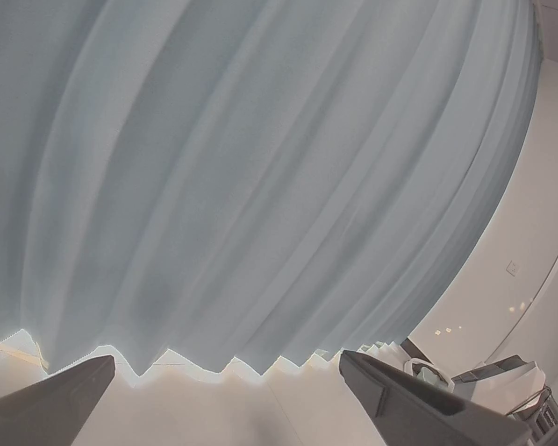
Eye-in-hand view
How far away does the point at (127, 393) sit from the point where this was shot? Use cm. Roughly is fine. 42 cm
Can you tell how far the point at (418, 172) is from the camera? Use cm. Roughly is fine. 66 cm
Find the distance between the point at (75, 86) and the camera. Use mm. 213 mm
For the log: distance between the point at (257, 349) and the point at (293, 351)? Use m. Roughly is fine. 0.19 m
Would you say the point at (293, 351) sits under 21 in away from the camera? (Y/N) N
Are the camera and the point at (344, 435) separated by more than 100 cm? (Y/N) N
